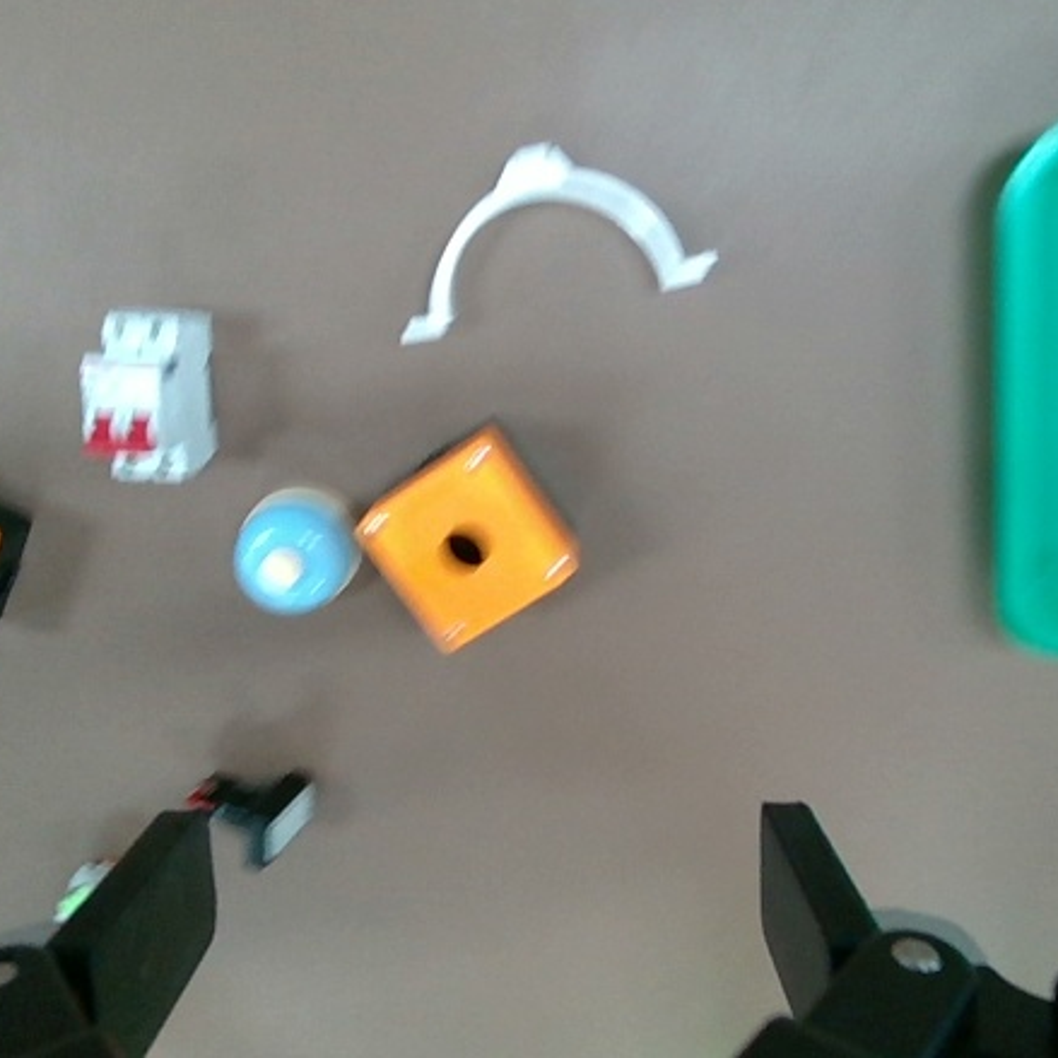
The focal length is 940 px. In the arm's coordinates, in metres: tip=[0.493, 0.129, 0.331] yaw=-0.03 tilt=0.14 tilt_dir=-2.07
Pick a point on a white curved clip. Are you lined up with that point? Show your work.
White curved clip: pixel (538, 172)
Where the gripper would land: (560, 446)
Offset right in the image ≈ -0.009 m
Offset up in the image ≈ 0.136 m
Image right, in the arm's axes = (cos(yaw), sin(yaw)) = (cos(-0.03), sin(-0.03)) = (1.000, -0.030)
Image up, in the arm's axes = (-sin(yaw), cos(yaw)) = (0.030, 1.000)
Move = offset right × image right + offset up × image up = -0.009 × (1.000, -0.030) + 0.136 × (0.030, 1.000) = (-0.005, 0.136) m
New position = tip + move = (0.493, 0.129) + (-0.005, 0.136) = (0.488, 0.265) m
Distance to move = √((-0.005)² + 0.136²) = 0.136 m
Lined up (within 0.02 m)? 0.136 ≥ 0.02, so no
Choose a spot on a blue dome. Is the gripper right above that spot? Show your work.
Blue dome: pixel (297, 553)
Where the gripper would land: (560, 446)
Offset right in the image ≈ -0.130 m
Offset up in the image ≈ -0.046 m
Image right, in the arm's axes = (cos(yaw), sin(yaw)) = (cos(-0.03), sin(-0.03)) = (1.000, -0.030)
Image up, in the arm's axes = (-sin(yaw), cos(yaw)) = (0.030, 1.000)
Move = offset right × image right + offset up × image up = -0.130 × (1.000, -0.030) + (-0.046) × (0.030, 1.000) = (-0.131, -0.042) m
New position = tip + move = (0.493, 0.129) + (-0.131, -0.042) = (0.362, 0.087) m
Distance to move = √((-0.131)² + (-0.042)²) = 0.138 m
Lined up (within 0.02 m)? 0.138 ≥ 0.02, so no
